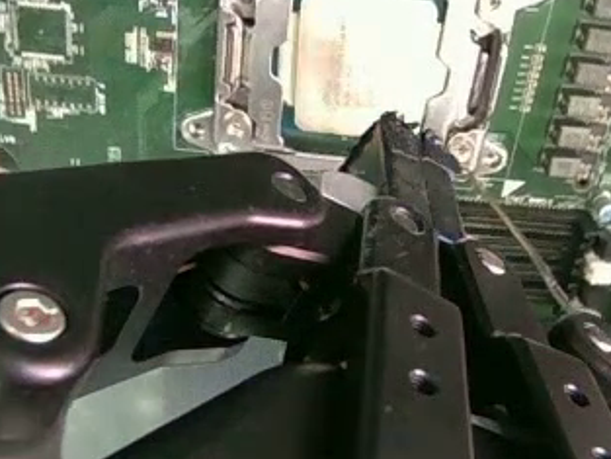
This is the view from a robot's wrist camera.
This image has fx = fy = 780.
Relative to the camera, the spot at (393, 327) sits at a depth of 88 millimetres.
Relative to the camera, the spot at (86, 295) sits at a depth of 76 millimetres.
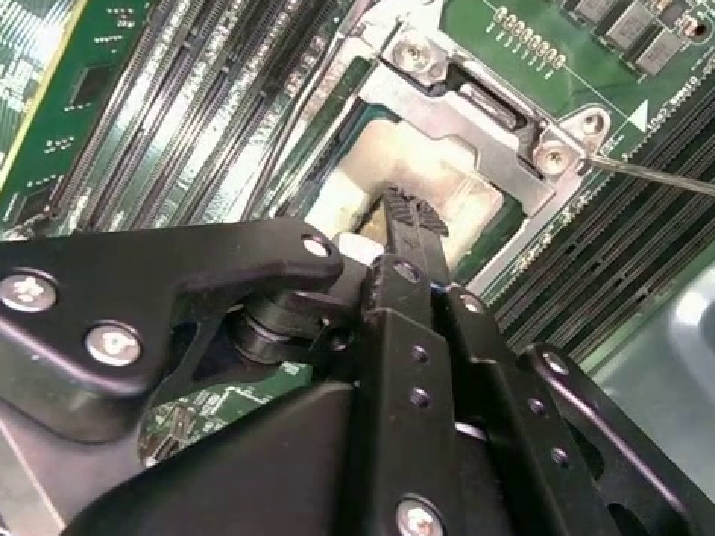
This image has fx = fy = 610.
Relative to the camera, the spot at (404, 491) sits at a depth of 66 millimetres.
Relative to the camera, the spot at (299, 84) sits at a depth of 147 millimetres.
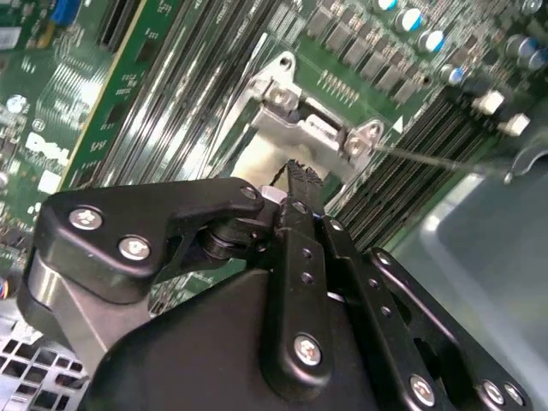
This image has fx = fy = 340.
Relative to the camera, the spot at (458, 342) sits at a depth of 93 millimetres.
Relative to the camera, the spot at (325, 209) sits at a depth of 192 millimetres.
